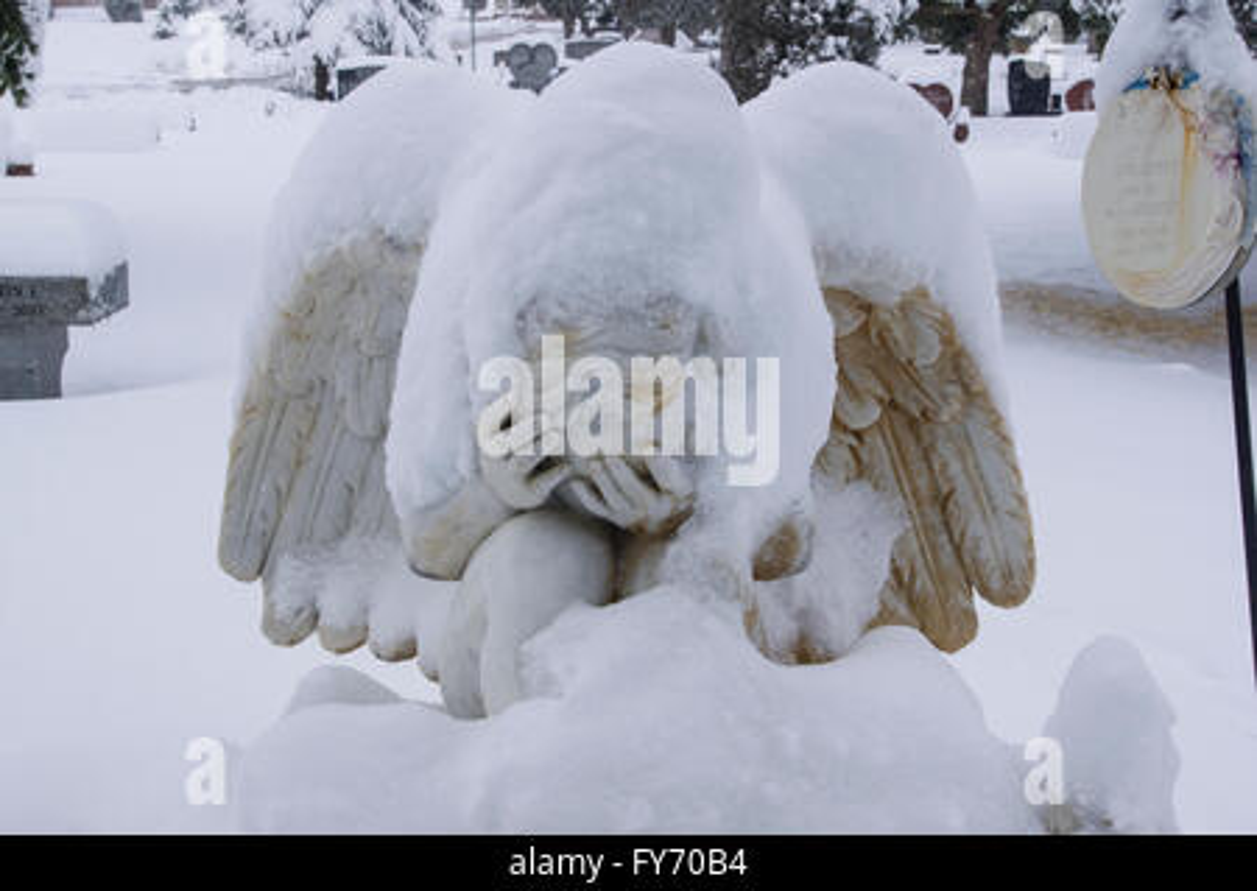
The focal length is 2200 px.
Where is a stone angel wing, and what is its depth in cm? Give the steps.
Position in the image: (342, 358)
Edges: (291, 643), (392, 68)
Size in pixels = sqrt((392 - 291)**2 + (643 - 68)**2) = 584 px
True size ~ 53.4 cm
Distance from the camera = focal length * true size / size in pixels = 2200 * 53.4 / 584 = 201.2 cm
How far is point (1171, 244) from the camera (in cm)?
264.6
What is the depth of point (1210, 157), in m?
2.536
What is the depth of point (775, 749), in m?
1.598
